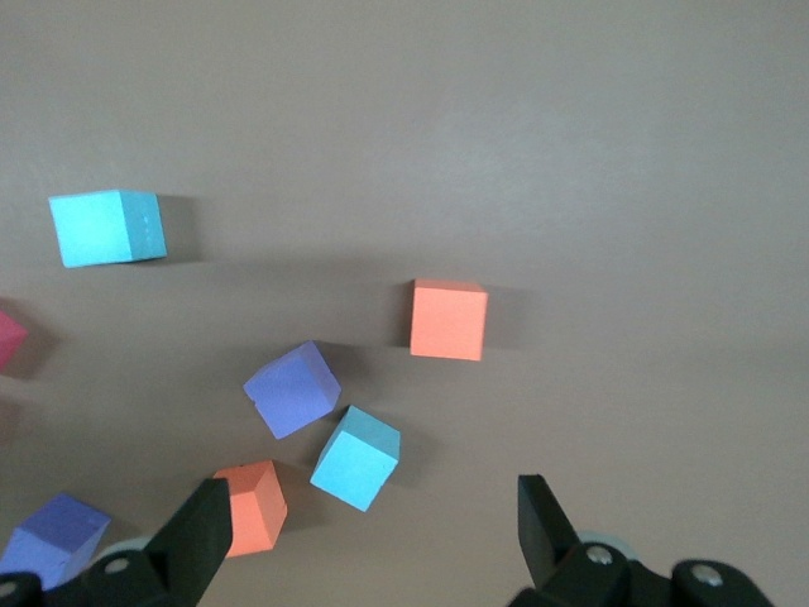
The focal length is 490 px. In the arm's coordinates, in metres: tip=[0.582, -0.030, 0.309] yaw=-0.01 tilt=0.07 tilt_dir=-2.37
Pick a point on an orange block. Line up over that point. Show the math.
Orange block: at (448, 309)
Spot straight below the gripper: (409, 313)
Gap right in the image ≈ 0.035 m
Gap up in the image ≈ 0.014 m
Image right, in the arm's axes = (cos(yaw), sin(yaw)) = (cos(-0.01), sin(-0.01)) = (1.000, -0.010)
Image up, in the arm's axes = (-sin(yaw), cos(yaw)) = (0.010, 1.000)
Move = gap right × image right + gap up × image up = 0.035 × (1.000, -0.010) + 0.014 × (0.010, 1.000) = (0.035, 0.014) m
Goal = tip + move = (0.582, -0.030) + (0.035, 0.014) = (0.617, -0.016) m
Distance to move = √(0.035² + 0.014²) = 0.038 m
Lined up before moving (within 0.02 m)? 0.038 ≥ 0.02, so no
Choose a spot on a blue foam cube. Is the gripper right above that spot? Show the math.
Blue foam cube: at (358, 460)
Spot straight below the gripper: (409, 313)
Gap right in the image ≈ -0.046 m
Gap up in the image ≈ -0.124 m
Image right, in the arm's axes = (cos(yaw), sin(yaw)) = (cos(-0.01), sin(-0.01)) = (1.000, -0.010)
Image up, in the arm's axes = (-sin(yaw), cos(yaw)) = (0.010, 1.000)
Move = gap right × image right + gap up × image up = -0.046 × (1.000, -0.010) + (-0.124) × (0.010, 1.000) = (-0.047, -0.124) m
Goal = tip + move = (0.582, -0.030) + (-0.047, -0.124) = (0.535, -0.154) m
Distance to move = √((-0.047)² + (-0.124)²) = 0.133 m
Lined up (within 0.02 m)? 0.133 ≥ 0.02, so no
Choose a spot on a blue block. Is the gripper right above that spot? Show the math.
Blue block: at (114, 226)
Spot straight below the gripper: (409, 313)
Gap right in the image ≈ -0.245 m
Gap up in the image ≈ 0.088 m
Image right, in the arm's axes = (cos(yaw), sin(yaw)) = (cos(-0.01), sin(-0.01)) = (1.000, -0.010)
Image up, in the arm's axes = (-sin(yaw), cos(yaw)) = (0.010, 1.000)
Move = gap right × image right + gap up × image up = -0.245 × (1.000, -0.010) + 0.088 × (0.010, 1.000) = (-0.244, 0.090) m
Goal = tip + move = (0.582, -0.030) + (-0.244, 0.090) = (0.338, 0.060) m
Distance to move = √((-0.244)² + 0.090²) = 0.260 m
Lined up (within 0.02 m)? 0.260 ≥ 0.02, so no
